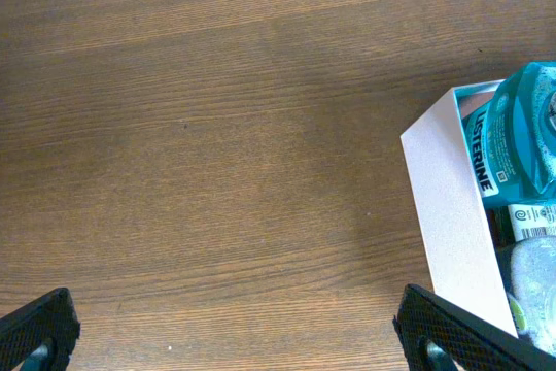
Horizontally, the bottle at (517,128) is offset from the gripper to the right.
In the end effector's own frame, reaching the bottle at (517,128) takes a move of 152 mm to the right, 21 mm up and 105 mm forward.
